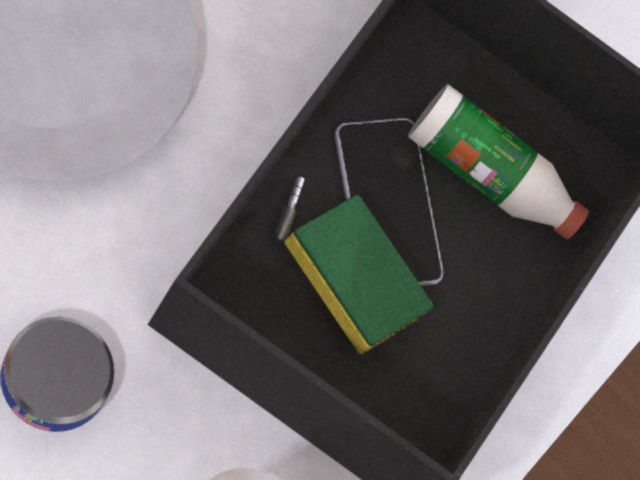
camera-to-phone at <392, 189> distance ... 2.09 m
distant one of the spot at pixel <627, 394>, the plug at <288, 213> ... the spot at pixel <627, 394>
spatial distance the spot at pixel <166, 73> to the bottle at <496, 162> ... 0.28 m
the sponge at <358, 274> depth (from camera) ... 2.02 m
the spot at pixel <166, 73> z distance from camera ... 2.07 m
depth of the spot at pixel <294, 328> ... 2.04 m
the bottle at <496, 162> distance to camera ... 2.06 m
